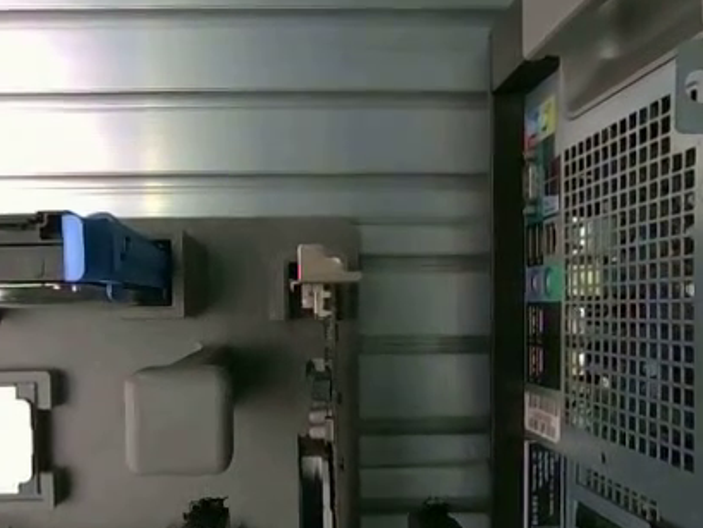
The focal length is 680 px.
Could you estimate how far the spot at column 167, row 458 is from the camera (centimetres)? I'd estimate 17.7 cm.
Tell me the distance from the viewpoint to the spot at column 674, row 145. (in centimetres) Maybe 21.1 cm.
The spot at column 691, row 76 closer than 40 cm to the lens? Yes.
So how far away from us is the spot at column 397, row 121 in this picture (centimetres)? 33.8 cm or so.
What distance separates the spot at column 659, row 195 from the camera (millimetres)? It's about 218 mm away.
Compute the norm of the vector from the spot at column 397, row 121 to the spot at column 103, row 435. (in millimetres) Estimated: 207 mm.
